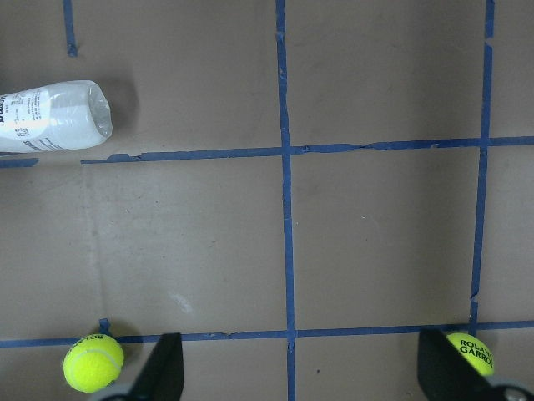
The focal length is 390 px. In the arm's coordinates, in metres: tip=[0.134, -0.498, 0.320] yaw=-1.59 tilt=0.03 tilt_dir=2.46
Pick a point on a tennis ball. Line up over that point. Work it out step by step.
Tennis ball: at (93, 361)
Going straight down, the gripper lands at: (284, 217)
Error right in the image ~ -0.226 m
Error up in the image ~ -0.159 m
Image right, in the arm's axes = (cos(yaw), sin(yaw)) = (cos(-1.59), sin(-1.59)) = (-0.019, -1.000)
Image up, in the arm's axes = (-sin(yaw), cos(yaw)) = (1.000, -0.019)
Move = error right * image right + error up * image up = -0.226 * (-0.019, -1.000) + (-0.159) * (1.000, -0.019) = (-0.155, 0.229) m
New position = tip + move = (0.134, -0.498) + (-0.155, 0.229) = (-0.021, -0.269) m
Length of the move = sqrt((-0.155)**2 + 0.229**2) = 0.277 m
Lined up already (within 0.02 m)? 0.277 >= 0.02, so no
